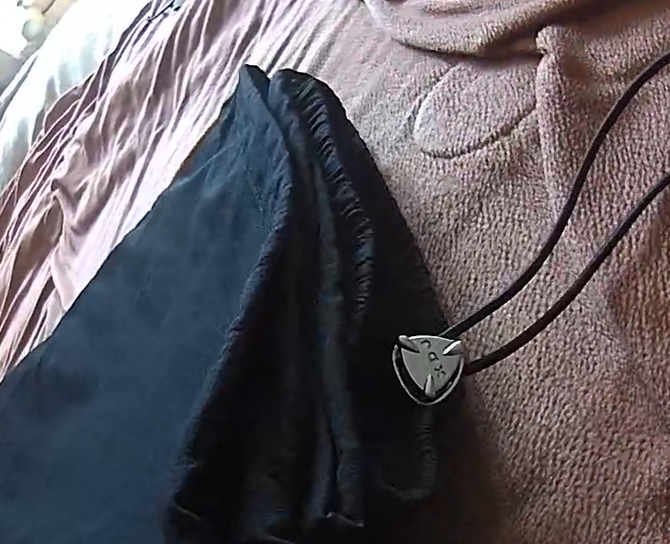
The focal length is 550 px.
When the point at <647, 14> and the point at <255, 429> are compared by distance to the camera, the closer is the point at <255, 429>.
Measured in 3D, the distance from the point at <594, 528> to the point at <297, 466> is 2.7in.
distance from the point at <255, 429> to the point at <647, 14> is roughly 6.7in
